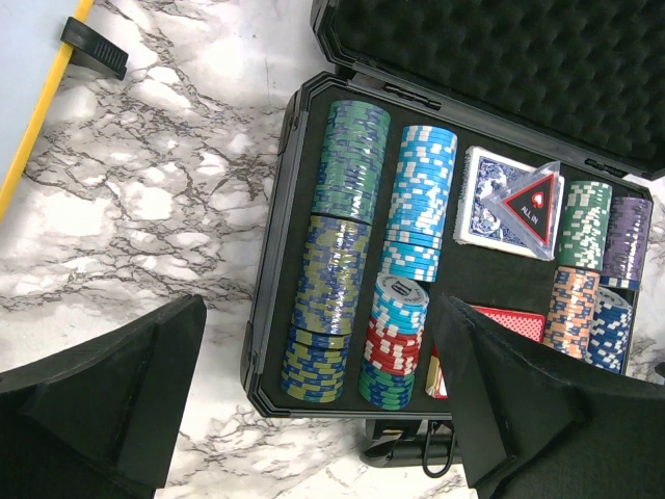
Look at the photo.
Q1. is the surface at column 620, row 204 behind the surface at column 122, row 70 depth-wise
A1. Yes

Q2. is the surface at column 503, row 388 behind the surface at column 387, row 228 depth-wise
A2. No

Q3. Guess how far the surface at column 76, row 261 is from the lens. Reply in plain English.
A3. Approximately 24 cm.

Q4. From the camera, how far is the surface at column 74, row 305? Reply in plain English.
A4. Roughly 25 cm from the viewpoint.

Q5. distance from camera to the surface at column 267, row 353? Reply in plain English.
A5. Looks like 24 cm.

